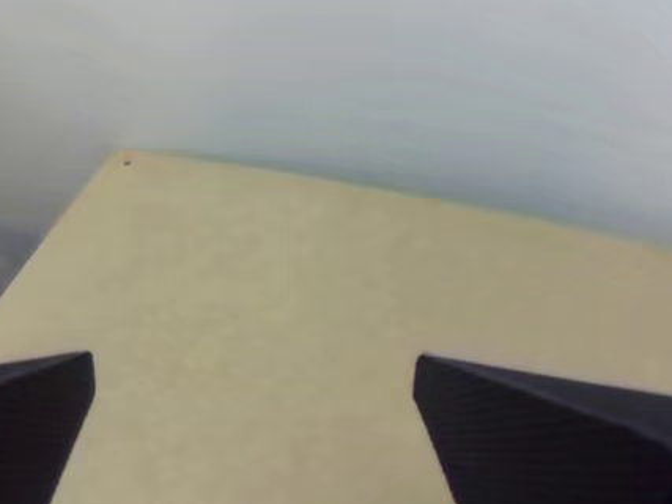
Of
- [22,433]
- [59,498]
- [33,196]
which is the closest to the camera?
[22,433]

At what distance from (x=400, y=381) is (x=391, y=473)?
72 millimetres

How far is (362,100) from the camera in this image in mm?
505

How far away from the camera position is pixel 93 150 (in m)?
0.55

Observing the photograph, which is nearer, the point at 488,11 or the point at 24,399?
the point at 24,399

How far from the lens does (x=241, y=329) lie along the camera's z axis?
0.39m

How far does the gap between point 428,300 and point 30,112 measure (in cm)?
46.6

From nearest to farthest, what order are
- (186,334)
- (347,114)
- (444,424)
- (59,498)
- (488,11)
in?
(444,424) → (59,498) → (186,334) → (488,11) → (347,114)

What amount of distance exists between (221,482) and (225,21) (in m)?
0.39

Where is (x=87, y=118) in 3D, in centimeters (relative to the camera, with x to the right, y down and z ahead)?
(-26.5, -14.4, 52.9)

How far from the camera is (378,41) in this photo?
1.535ft

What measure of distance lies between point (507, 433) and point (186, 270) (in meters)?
0.38

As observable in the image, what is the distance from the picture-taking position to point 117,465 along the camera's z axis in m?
0.29

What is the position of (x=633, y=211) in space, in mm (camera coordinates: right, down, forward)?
(342, -41, 552)

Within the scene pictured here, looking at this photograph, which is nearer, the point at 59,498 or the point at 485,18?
the point at 59,498

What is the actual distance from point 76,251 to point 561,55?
0.47 m

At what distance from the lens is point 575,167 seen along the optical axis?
0.53 metres

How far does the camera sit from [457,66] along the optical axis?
0.48 metres

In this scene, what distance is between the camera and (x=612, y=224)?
0.56 m

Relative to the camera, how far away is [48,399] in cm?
8.0

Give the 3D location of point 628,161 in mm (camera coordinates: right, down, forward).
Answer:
(318, -92, 519)

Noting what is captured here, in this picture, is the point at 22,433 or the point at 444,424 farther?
the point at 444,424

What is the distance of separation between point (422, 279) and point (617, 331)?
18.5 cm
